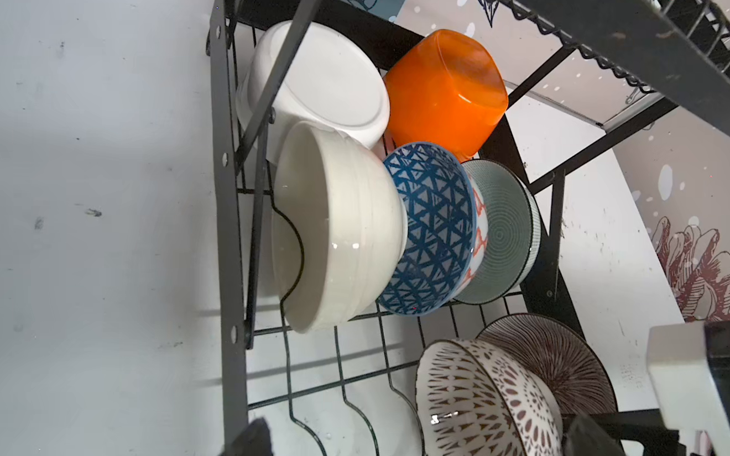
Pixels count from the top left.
### Can you tell if the point at column 656, row 312 is closer to the camera than the point at column 528, row 294?
No.

### Say the depth of the point at column 207, row 455.
Around 22.5 cm.

### The point at column 293, row 37 or the point at column 647, row 292, farther from camera?
The point at column 647, row 292.

### Out of the point at column 355, row 169 and the point at column 597, row 319, which is closer in?
The point at column 355, row 169.

### Any idea how far the point at column 528, row 294 is from the point at column 355, row 169?
Around 25.6 cm.

